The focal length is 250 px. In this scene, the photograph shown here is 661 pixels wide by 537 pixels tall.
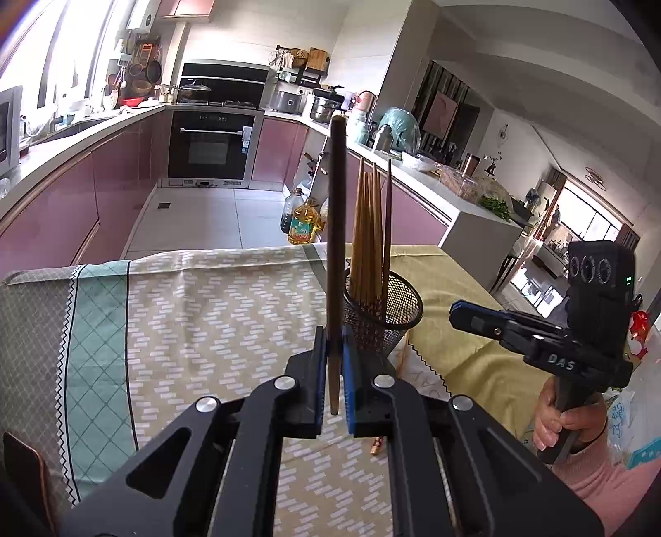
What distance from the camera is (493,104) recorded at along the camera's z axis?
124.50 inches

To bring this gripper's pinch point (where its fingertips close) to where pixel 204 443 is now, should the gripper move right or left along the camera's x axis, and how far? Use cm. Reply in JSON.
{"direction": "left", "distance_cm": 3.4}

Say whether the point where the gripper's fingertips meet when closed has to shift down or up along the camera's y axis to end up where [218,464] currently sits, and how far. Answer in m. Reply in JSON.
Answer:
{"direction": "down", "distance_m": 0.022}

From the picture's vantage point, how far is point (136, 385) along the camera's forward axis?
0.557ft

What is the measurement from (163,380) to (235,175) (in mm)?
2323

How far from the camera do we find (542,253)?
3421 mm

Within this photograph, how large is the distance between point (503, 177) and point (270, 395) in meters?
5.455

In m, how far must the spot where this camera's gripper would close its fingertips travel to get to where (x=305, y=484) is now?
0.153

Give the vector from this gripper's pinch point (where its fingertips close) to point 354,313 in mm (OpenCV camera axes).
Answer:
(20, 5, 91)

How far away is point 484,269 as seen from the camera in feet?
3.408

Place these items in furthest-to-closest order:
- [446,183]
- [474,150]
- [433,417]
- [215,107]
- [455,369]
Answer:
[474,150]
[215,107]
[446,183]
[455,369]
[433,417]

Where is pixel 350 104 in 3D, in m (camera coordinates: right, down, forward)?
(0.141, -1.257, 1.671)

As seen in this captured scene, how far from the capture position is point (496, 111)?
3241mm

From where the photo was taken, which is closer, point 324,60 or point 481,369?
point 481,369

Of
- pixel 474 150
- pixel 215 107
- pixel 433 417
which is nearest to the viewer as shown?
pixel 433 417

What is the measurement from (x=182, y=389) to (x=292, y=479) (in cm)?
13.0

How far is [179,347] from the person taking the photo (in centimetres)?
22.2

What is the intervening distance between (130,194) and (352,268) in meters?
1.599

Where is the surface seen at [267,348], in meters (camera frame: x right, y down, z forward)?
(-0.071, 0.088, 0.263)

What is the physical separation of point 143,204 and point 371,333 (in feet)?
6.540

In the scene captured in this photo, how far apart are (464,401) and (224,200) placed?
226.9 centimetres

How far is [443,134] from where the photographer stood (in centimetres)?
324.9

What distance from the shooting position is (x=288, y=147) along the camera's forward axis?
2.192 m

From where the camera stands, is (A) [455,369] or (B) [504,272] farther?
(B) [504,272]

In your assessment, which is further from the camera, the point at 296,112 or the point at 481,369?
the point at 296,112

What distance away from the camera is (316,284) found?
37.0 cm

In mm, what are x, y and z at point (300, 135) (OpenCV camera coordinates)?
(-281, -1188, 2054)
